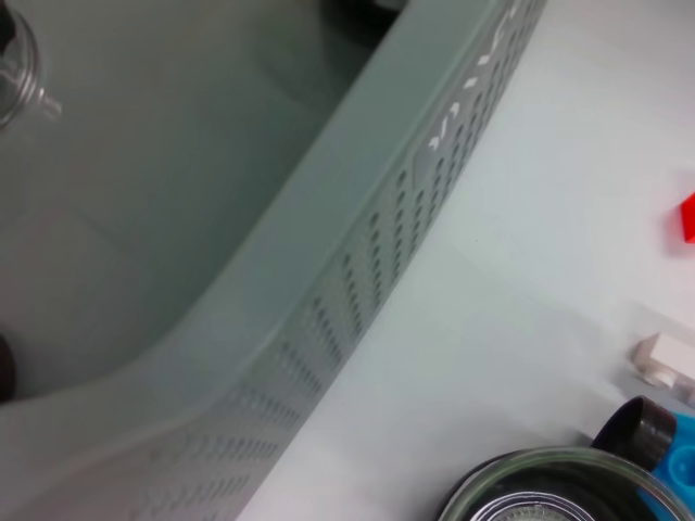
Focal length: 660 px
Taking depth into account, pixel (480, 422) and pixel (577, 234) are 78 millimetres apart.
The distance from pixel (666, 22) to pixel (514, 358) is 152 millimetres.
The distance of pixel (394, 458) from pixel (326, 193) is about 162 millimetres.
Of pixel (326, 193) and pixel (480, 422), the shallower in depth is pixel (326, 193).
Measured from the camera, pixel (666, 22) is 267 millimetres away.
